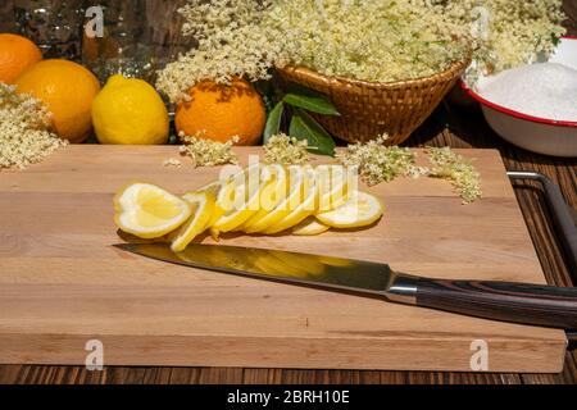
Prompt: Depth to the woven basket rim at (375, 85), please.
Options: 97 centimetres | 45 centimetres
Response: 97 centimetres

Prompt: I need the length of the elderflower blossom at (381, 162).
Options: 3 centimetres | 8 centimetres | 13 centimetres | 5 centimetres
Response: 8 centimetres

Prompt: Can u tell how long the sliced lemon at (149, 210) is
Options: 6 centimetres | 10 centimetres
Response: 6 centimetres

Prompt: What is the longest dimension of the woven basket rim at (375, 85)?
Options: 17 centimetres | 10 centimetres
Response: 17 centimetres

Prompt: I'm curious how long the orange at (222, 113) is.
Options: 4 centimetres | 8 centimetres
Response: 8 centimetres

